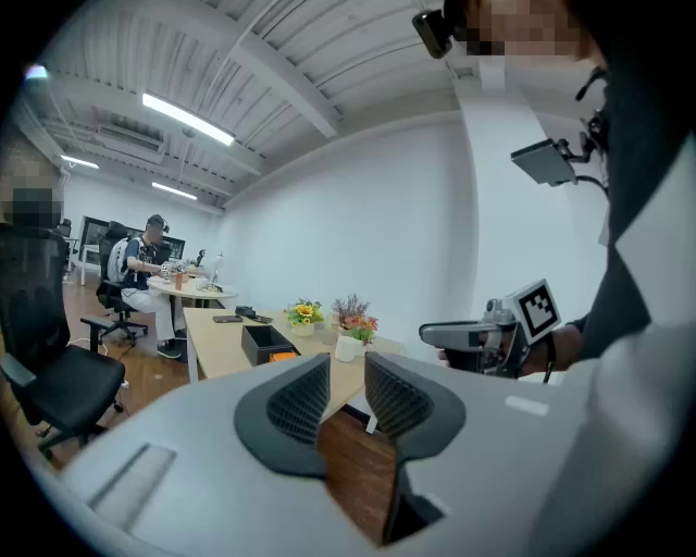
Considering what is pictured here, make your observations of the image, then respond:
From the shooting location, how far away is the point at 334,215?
62.27 inches

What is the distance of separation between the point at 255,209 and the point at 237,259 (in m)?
1.010

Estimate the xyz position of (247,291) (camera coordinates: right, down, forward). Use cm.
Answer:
(-162.2, 24.6, 242.4)

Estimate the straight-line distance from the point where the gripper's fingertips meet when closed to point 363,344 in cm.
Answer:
68.6

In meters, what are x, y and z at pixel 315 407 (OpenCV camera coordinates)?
(-0.018, 0.077, 0.080)

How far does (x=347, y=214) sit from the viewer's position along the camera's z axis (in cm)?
148.9

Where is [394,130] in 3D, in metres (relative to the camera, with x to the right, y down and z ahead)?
(0.473, -1.474, 1.299)

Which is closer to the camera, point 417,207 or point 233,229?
point 417,207

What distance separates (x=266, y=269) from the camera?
215.2 cm

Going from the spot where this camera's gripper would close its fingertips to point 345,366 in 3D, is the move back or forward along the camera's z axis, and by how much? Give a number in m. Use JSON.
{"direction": "forward", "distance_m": 0.521}

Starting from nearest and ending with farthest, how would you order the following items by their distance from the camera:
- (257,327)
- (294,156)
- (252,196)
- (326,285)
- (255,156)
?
1. (257,327)
2. (326,285)
3. (294,156)
4. (255,156)
5. (252,196)

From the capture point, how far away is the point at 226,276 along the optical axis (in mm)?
3078

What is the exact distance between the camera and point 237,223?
10.175 ft

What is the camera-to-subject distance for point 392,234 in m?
1.227

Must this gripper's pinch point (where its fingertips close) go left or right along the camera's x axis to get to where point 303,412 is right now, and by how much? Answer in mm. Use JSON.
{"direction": "left", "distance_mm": 30}

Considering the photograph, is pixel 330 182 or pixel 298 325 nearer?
pixel 298 325

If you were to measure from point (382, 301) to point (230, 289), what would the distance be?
1.656m

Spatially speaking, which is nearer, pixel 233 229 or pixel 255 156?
pixel 255 156

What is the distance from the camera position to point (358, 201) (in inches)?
56.77

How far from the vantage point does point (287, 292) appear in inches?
72.03

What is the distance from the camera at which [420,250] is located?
109.5 centimetres

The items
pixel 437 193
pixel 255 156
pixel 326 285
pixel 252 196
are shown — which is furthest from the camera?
pixel 252 196

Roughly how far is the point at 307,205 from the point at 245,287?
1734 millimetres

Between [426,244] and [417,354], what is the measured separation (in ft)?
2.508

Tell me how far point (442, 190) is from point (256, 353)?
4.729 feet

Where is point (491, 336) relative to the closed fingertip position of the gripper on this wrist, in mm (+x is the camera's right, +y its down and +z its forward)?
(182, 27, 59)

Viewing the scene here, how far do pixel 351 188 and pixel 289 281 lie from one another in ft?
3.953
